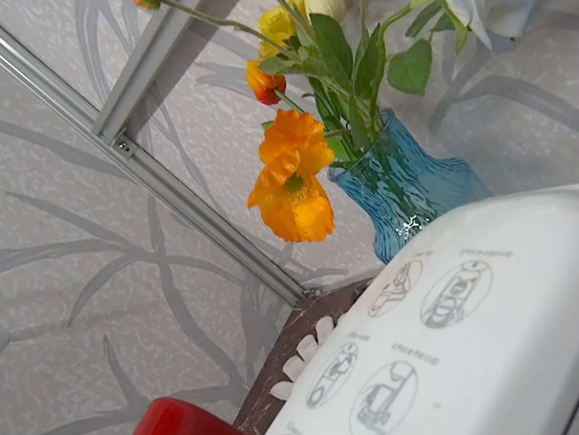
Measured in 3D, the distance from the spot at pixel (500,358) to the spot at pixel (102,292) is 78.9cm.
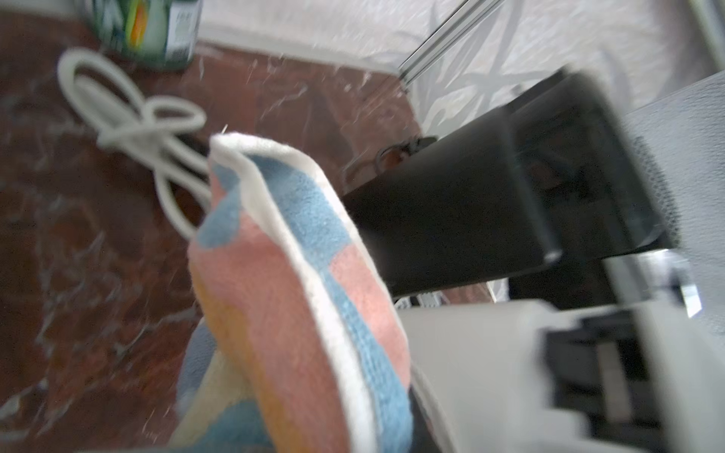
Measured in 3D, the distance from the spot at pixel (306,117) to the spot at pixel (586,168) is 27.2cm.
